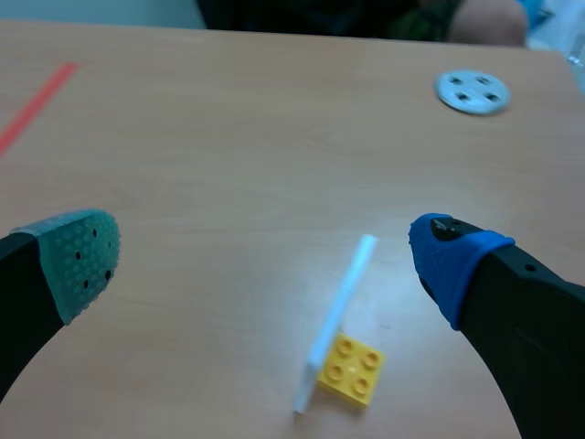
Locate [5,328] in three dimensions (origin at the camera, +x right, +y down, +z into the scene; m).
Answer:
(-0.062, 0.023, 0.074)

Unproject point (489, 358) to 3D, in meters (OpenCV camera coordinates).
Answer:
(0.046, 0.034, 0.085)

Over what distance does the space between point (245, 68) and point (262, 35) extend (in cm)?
7.7

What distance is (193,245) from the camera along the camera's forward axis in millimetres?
289

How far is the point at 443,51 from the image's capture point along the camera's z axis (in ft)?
1.464

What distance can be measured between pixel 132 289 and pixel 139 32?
386 millimetres

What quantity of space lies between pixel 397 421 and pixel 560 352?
18.3 centimetres

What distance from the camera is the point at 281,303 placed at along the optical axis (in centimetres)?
26.0

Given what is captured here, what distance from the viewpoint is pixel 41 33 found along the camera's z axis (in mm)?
488

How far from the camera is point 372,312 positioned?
25.6cm

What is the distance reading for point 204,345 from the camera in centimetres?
24.4

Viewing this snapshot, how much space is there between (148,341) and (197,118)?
0.763ft

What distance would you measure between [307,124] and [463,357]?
252 mm

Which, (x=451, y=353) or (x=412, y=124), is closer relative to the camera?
(x=451, y=353)

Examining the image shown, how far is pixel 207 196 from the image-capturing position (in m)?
0.318

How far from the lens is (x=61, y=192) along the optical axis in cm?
32.3

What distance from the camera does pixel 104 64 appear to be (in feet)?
1.444

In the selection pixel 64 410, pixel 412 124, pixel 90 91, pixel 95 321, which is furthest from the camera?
pixel 90 91

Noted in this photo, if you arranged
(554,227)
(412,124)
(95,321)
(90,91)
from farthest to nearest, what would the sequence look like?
(90,91) > (412,124) > (554,227) > (95,321)

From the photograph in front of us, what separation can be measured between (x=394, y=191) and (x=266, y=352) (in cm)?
17.5

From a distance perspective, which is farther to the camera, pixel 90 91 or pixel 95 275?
pixel 90 91

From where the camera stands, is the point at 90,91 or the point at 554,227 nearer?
the point at 554,227

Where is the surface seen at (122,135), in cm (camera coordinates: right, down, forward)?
(-18.0, -8.4, 36.5)
